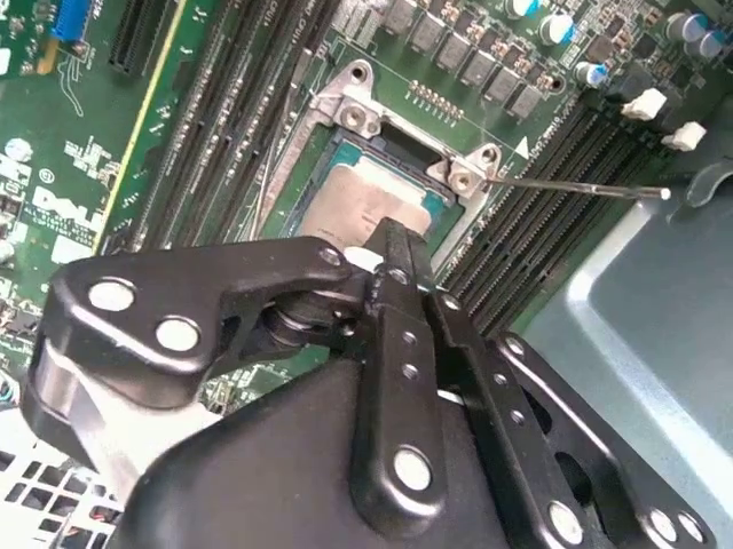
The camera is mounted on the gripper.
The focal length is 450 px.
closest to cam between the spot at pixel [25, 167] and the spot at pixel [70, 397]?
The spot at pixel [70, 397].
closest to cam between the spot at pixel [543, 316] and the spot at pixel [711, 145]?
The spot at pixel [711, 145].
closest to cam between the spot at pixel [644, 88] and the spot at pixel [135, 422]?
The spot at pixel [135, 422].
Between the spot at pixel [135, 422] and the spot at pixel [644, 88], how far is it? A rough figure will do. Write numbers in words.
One hundred seventy-one millimetres.
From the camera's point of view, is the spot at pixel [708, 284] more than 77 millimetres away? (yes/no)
Yes.
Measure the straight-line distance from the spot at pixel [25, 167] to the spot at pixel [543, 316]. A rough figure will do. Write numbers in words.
Two hundred seventeen millimetres.
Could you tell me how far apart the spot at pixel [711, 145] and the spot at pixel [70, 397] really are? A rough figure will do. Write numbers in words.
Two hundred six millimetres.
